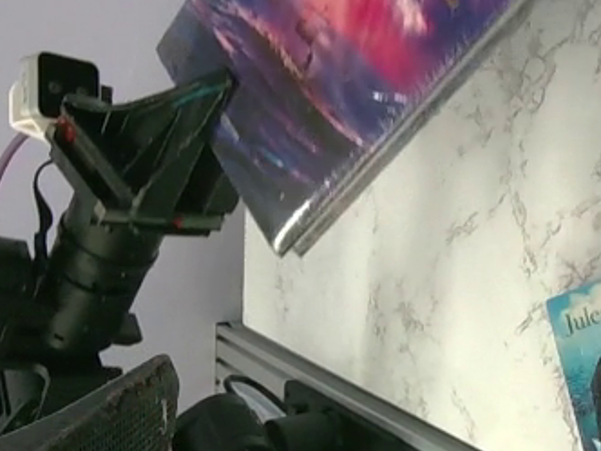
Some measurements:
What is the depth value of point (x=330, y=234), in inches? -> Around 26.1 in.
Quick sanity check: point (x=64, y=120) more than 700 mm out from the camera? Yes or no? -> No
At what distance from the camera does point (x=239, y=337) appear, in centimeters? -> 85.4 cm, roughly.
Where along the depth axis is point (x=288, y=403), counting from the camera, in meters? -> About 0.715 m.
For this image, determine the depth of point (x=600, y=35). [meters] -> The depth is 0.389 m.
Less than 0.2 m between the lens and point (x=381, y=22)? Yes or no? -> No
